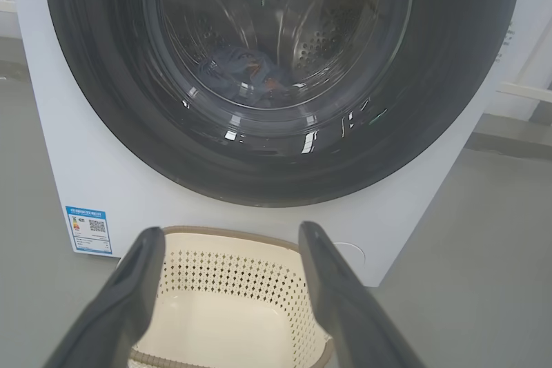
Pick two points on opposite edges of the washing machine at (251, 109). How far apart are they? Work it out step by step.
Real size ≈ 57.4 cm
Edge pixels: (38, 109), (483, 109)
Size in pixels = 483 - 38 = 445 px
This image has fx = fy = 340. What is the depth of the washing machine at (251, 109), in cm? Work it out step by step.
Depth = focal length * real size / size in pixels = 340 * 57.4 / 445 = 43.9 cm
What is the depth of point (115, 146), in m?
0.47
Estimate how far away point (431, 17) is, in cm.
34.2
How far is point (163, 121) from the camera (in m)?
0.42
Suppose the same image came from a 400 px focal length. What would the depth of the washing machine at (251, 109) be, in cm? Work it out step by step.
Depth = focal length * real size / size in pixels = 400 * 57.4 / 445 = 51.6 cm
